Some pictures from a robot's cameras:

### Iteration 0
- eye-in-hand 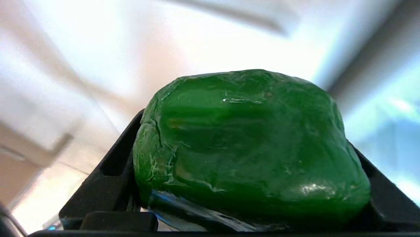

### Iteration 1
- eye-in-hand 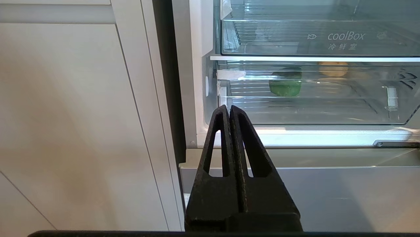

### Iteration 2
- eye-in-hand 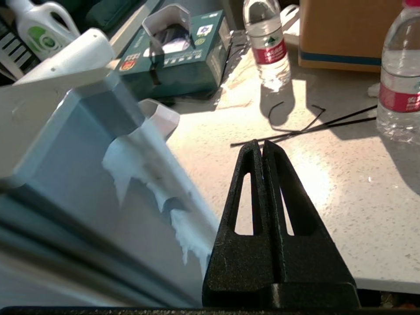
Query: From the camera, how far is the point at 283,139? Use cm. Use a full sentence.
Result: Looking through the camera, the point at 283,139 is about 48.4 cm away.
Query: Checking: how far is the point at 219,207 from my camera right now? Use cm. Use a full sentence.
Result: The photo places the point at 219,207 at a depth of 43.8 cm.
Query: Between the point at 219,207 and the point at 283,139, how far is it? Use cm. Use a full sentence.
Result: In the real scene, the point at 283,139 and the point at 219,207 are separated by 16.5 cm, point to point.
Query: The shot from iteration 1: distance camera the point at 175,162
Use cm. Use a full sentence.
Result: The photo places the point at 175,162 at a depth of 61.4 cm.
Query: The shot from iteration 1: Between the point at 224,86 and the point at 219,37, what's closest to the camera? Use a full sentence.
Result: Checking the point at 224,86 against the point at 219,37, the one with less depth is the point at 219,37.
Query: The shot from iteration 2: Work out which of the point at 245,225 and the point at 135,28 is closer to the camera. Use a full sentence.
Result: Between the point at 245,225 and the point at 135,28, the one more in the foreground is the point at 245,225.
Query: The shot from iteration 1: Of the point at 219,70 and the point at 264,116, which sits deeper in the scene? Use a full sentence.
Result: For the point at 219,70 versus the point at 264,116, the deeper object is the point at 264,116.
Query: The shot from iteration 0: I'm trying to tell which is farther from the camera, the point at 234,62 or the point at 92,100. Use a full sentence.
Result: Of the point at 234,62 and the point at 92,100, the more distant from the viewpoint is the point at 92,100.
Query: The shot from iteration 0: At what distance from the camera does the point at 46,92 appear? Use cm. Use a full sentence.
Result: The point at 46,92 has a depth from the camera of 58.4 cm.
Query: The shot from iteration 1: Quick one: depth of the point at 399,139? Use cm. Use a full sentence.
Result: The range from the camera to the point at 399,139 is 49.8 cm.
